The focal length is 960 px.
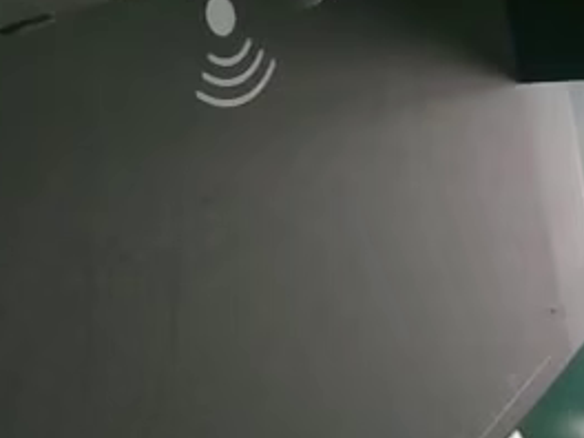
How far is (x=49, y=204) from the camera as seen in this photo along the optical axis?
0.229m

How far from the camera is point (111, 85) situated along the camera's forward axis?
24.2 centimetres

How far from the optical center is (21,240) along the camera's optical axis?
22.2 cm

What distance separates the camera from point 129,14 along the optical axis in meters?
0.245

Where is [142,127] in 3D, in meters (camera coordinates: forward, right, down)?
(0.250, -0.036, -0.024)

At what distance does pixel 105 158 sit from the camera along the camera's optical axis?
24.1 centimetres

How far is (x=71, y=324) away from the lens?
23.4 centimetres

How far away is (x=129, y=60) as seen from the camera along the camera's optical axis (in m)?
0.246

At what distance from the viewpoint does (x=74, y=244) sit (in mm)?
234

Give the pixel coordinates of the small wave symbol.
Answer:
(228, 65)
